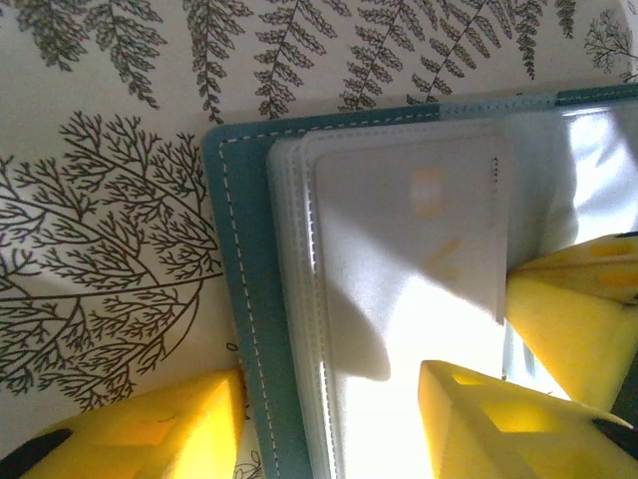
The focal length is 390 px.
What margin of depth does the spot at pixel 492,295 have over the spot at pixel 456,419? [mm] 41 mm
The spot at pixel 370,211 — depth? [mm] 87 mm
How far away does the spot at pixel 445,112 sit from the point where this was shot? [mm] 101 mm
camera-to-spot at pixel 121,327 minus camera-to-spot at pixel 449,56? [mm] -20 mm
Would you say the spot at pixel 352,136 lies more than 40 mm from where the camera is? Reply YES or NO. YES
